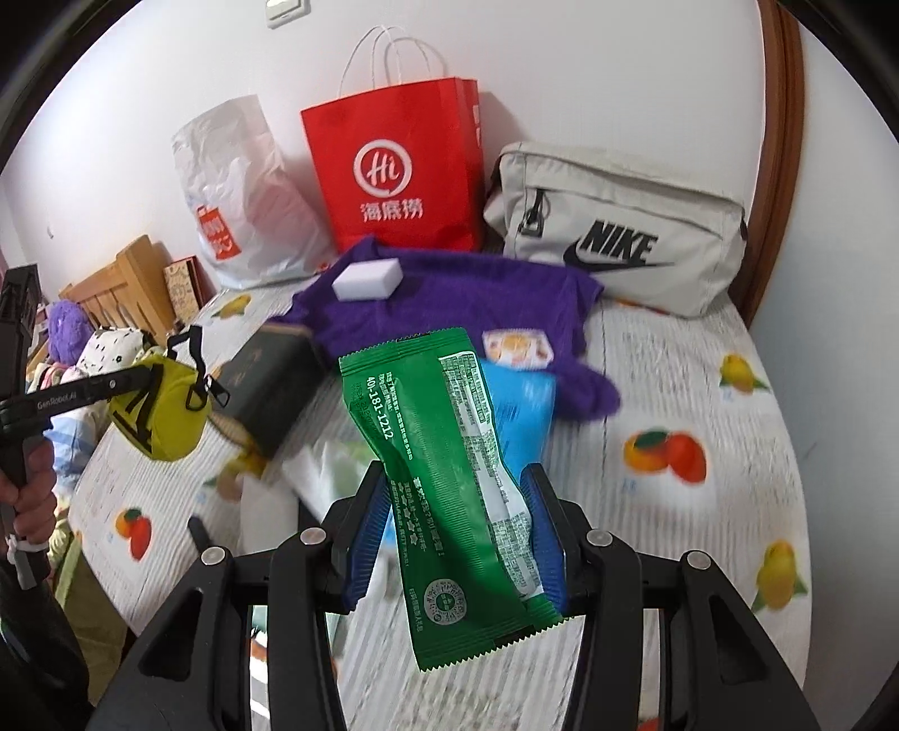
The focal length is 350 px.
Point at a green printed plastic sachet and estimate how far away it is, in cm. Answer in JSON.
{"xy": [416, 397], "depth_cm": 12.3}
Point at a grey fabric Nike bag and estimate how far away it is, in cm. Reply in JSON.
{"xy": [663, 239], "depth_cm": 33.4}
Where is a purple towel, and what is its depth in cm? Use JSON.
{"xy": [478, 293], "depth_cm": 42.2}
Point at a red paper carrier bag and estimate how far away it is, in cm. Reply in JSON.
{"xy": [398, 158], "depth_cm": 38.3}
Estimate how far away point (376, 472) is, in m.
0.105
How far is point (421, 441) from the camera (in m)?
0.115
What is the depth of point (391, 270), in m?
0.418
